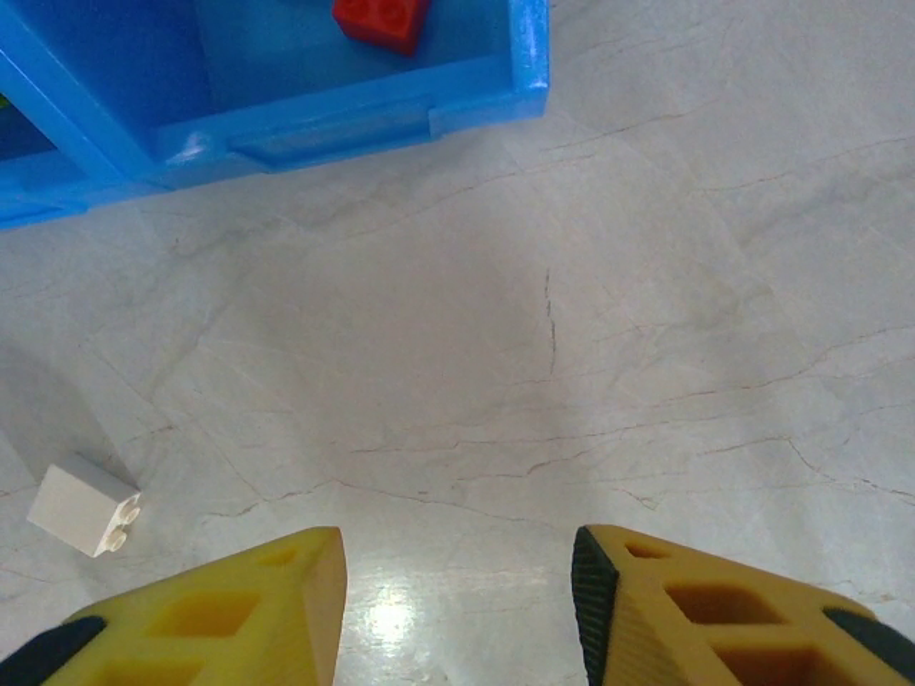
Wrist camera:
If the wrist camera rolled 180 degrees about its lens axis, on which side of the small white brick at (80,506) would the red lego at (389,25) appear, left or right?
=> left
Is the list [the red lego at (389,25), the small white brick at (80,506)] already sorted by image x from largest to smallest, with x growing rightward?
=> yes
